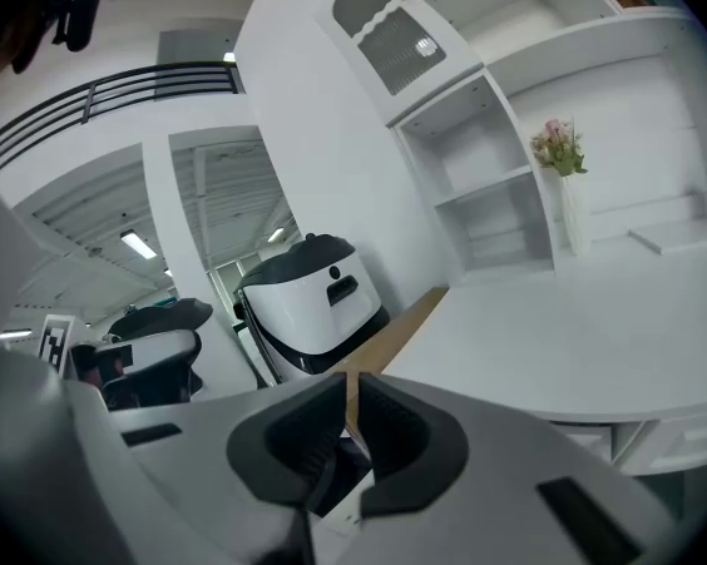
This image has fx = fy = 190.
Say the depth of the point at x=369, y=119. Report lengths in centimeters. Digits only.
69.0
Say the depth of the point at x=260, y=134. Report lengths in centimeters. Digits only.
142.8
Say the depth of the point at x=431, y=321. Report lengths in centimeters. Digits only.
41.6
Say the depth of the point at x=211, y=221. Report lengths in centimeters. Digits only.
296.6
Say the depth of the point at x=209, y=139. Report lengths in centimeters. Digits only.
116.2
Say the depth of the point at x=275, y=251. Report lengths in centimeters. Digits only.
637.2
